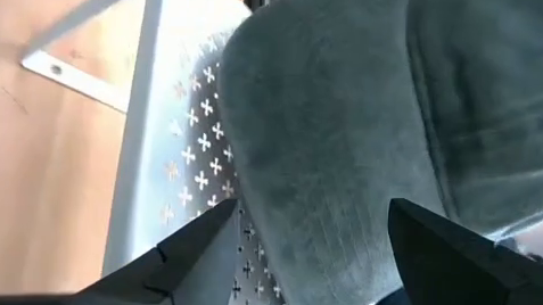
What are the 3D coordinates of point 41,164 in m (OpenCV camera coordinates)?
(-0.141, 0.007, 0.229)

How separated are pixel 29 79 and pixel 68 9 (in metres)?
0.06

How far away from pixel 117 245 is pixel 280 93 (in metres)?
0.08

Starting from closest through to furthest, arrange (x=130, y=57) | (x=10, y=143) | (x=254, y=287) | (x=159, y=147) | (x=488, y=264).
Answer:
(x=488, y=264), (x=159, y=147), (x=254, y=287), (x=10, y=143), (x=130, y=57)

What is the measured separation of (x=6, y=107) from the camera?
218mm

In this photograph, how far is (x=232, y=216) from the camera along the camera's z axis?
0.305 feet

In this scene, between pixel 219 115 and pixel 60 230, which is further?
pixel 60 230

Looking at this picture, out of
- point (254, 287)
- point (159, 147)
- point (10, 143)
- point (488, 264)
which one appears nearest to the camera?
point (488, 264)

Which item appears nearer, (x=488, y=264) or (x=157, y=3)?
(x=488, y=264)

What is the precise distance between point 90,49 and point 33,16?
39mm

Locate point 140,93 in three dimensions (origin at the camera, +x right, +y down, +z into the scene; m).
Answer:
(-0.047, -0.021, 0.135)

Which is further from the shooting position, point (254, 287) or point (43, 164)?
point (43, 164)

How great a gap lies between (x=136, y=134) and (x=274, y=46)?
2.41 inches

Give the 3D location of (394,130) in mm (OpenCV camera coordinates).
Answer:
(46, -8, 134)

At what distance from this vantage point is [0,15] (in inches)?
8.87

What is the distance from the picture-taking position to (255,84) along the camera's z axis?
0.475 ft

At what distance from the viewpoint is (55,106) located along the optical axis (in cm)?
24.3

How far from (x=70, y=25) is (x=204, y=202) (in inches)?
5.36

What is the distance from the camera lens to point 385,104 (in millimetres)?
134

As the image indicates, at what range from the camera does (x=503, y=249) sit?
70mm

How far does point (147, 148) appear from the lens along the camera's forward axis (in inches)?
5.01

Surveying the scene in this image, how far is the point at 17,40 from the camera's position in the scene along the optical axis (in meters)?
0.23

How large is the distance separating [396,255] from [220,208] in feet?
0.16
